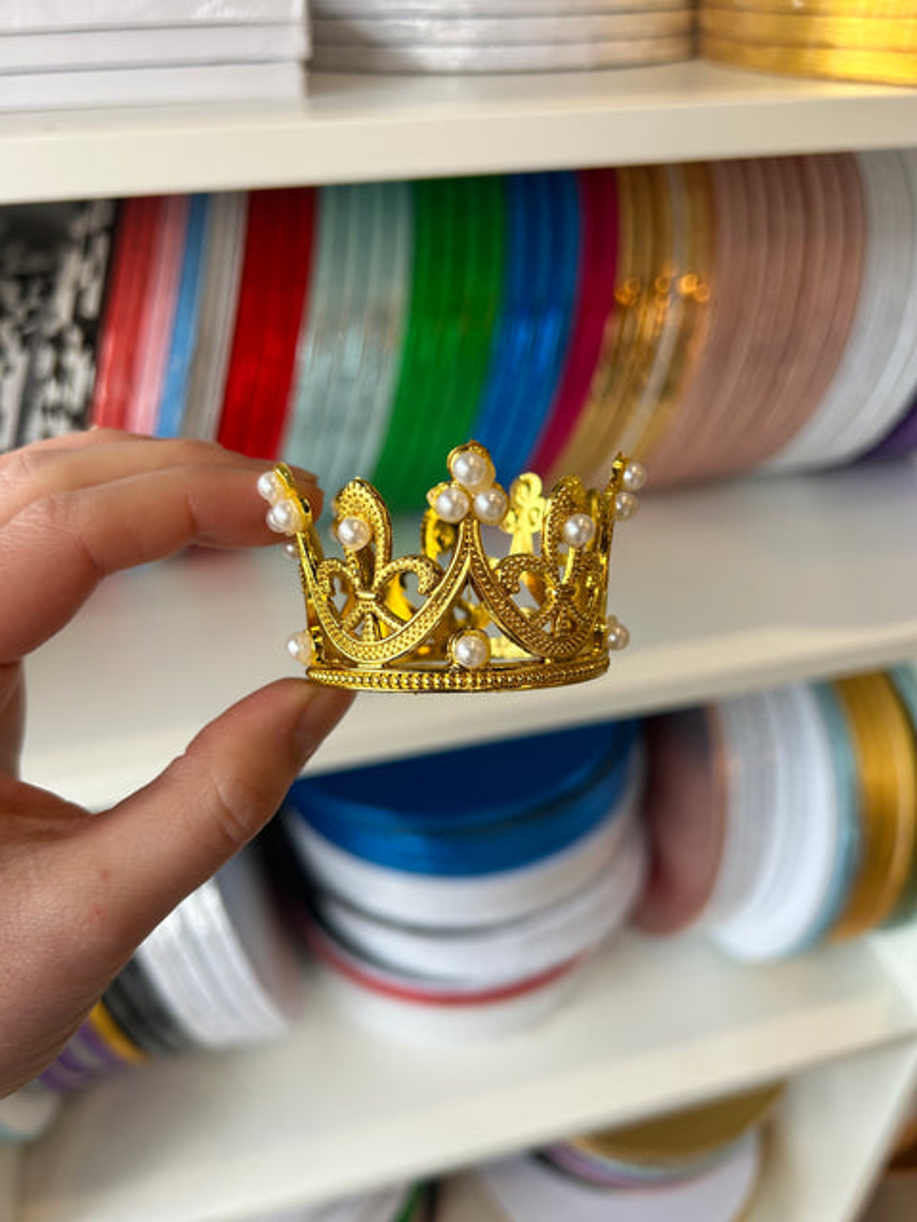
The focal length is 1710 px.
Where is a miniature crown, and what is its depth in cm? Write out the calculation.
Position in the image: (461, 583)
Edge pixels: (304, 590), (606, 571)
Apparent size = √((606 − 304)² + (590 − 571)²) = 303 px
True size ≈ 5.1 cm
Depth = focal length × true size ÷ apparent size = 1710 × 5.1 ÷ 303 = 28.8 cm
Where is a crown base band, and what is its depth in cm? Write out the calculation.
Position in the image: (463, 676)
Edge pixels: (314, 680), (604, 669)
Apparent size = √((604 − 314)² + (680 − 669)²) = 290 px
True size ≈ 4.8 cm
Depth = focal length × true size ÷ apparent size = 1710 × 4.8 ÷ 290 = 28.3 cm
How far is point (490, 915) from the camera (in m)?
0.384
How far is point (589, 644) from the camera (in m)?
0.296
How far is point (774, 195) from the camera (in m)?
0.348
